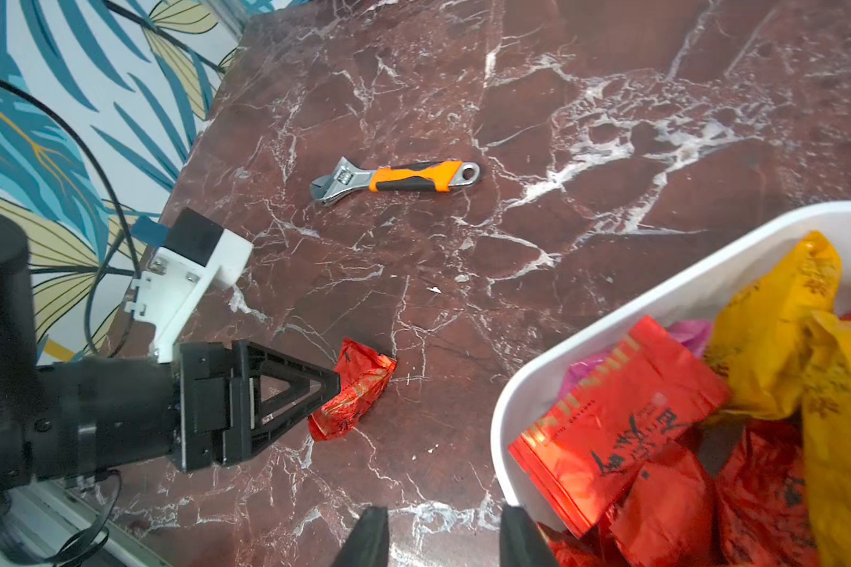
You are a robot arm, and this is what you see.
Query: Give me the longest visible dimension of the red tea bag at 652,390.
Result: Maybe 4.1 inches.
